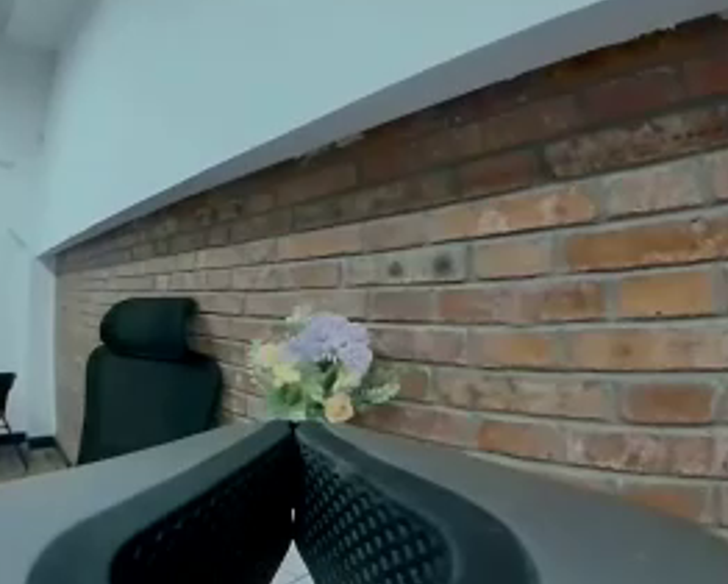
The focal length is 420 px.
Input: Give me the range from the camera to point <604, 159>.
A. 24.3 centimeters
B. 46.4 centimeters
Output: B
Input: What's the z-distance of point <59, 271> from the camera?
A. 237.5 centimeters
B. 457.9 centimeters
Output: A
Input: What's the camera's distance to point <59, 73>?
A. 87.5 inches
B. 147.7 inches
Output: A
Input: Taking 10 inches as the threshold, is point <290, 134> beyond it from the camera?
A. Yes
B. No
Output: A
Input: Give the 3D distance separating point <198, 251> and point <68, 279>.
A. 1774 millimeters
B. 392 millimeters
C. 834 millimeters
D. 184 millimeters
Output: A
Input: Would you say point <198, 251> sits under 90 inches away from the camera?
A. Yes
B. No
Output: A
